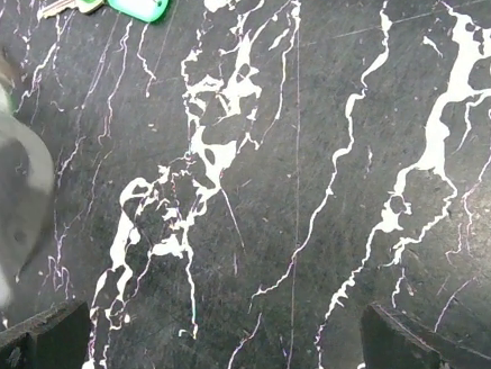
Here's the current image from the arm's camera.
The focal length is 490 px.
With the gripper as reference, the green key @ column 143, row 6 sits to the left.
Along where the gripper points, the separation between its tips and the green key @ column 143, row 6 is 8in.
